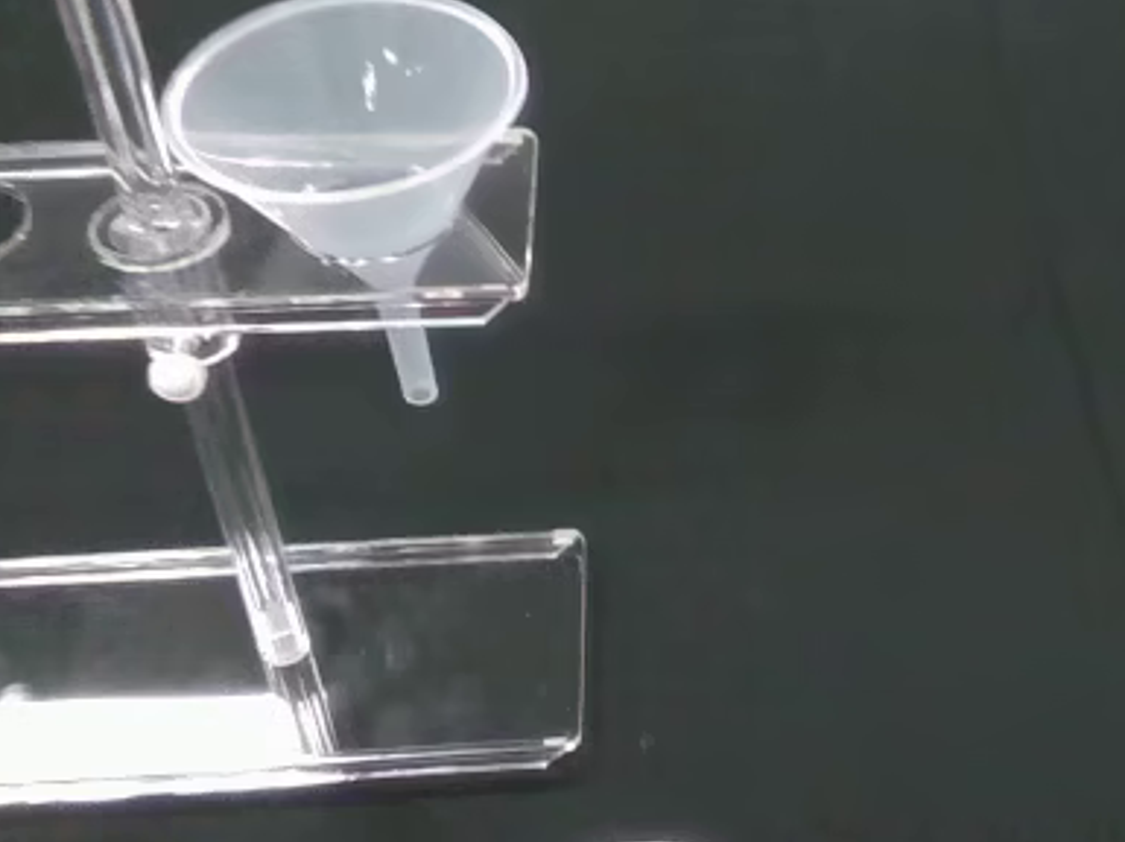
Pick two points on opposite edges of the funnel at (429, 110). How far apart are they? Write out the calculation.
True size ≈ 7.7 cm
Opposite edges: (297, 241), (507, 34)
Size in the image = √((507 - 297)² + (241 - 34)²) = 295 px
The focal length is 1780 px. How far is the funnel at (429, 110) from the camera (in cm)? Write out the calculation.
Depth = focal length × true size / size in the image = 1780 × 7.7 / 295 = 46.5 cm
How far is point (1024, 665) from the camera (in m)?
0.604
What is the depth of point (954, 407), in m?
0.698
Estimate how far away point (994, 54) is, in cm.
89.0
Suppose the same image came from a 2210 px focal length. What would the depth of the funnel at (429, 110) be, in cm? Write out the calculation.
Depth = focal length × true size / size in the image = 2210 × 7.7 / 295 = 57.7 cm
